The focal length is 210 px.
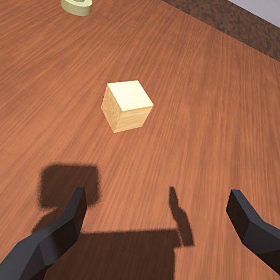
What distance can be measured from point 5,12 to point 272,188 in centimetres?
54.4

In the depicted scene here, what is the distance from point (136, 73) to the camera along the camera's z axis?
15.49 inches

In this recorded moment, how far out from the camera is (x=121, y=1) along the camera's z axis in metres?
0.540

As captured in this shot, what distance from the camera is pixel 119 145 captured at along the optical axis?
0.951 ft

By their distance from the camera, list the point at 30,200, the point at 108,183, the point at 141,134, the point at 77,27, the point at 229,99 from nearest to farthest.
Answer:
the point at 30,200, the point at 108,183, the point at 141,134, the point at 77,27, the point at 229,99

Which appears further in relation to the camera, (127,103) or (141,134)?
(141,134)

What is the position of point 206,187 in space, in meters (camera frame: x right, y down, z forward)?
(0.094, 0.067, 0.299)

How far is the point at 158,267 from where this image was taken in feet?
0.723

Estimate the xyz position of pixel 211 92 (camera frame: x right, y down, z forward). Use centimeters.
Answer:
(14.9, -10.1, 44.2)

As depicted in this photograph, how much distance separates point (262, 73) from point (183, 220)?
0.503m

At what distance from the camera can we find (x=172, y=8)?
2.047ft

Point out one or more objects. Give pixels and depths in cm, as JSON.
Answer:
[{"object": "block", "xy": [125, 106], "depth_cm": 26.8}]

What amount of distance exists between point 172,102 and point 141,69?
90 mm

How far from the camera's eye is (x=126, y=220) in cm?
23.7

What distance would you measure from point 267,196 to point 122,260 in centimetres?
24.6

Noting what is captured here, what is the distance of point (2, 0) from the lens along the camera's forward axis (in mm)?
383

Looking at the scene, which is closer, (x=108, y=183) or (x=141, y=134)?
(x=108, y=183)

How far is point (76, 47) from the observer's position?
14.83 inches
